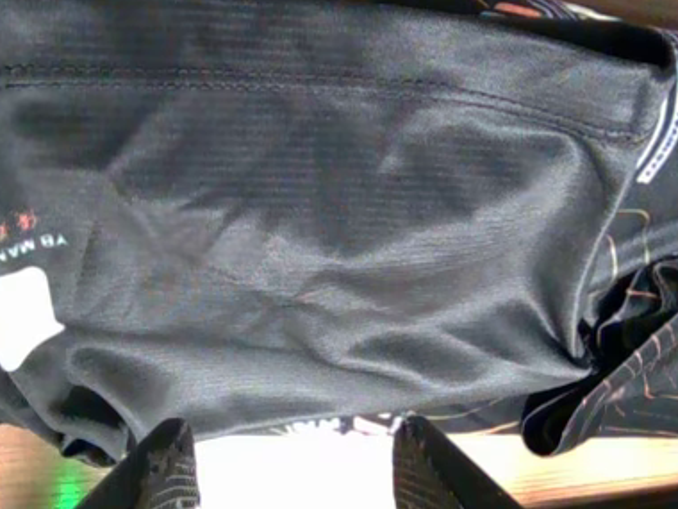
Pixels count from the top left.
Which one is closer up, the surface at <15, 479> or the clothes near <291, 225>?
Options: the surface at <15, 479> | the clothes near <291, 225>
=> the clothes near <291, 225>
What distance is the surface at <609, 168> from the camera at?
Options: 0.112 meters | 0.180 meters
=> 0.180 meters
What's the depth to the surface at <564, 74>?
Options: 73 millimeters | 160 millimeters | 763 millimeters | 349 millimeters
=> 160 millimeters
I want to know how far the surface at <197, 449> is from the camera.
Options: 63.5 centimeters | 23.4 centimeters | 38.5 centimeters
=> 23.4 centimeters
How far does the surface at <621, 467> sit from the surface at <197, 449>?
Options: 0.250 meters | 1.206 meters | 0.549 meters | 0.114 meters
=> 0.250 meters
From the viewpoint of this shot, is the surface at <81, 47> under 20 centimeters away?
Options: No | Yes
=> Yes
